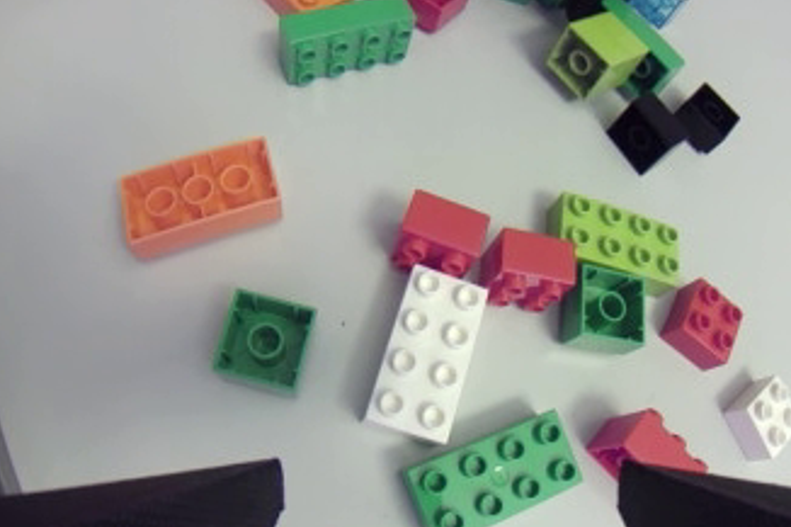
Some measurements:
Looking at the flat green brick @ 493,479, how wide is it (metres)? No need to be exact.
0.03

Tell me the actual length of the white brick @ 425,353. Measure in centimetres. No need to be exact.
6

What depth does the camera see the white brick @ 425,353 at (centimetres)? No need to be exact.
20

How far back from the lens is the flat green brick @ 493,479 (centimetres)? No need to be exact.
20

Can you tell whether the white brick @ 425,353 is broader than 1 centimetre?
yes

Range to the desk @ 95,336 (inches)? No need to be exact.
7

